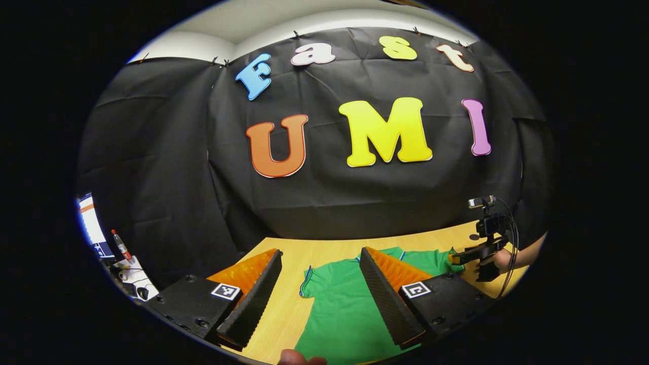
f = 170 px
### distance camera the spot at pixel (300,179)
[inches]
25.9

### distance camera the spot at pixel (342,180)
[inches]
24.3

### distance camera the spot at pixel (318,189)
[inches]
25.6

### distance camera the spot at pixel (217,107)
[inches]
25.2

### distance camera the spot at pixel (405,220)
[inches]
23.3

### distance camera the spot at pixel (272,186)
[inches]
27.0

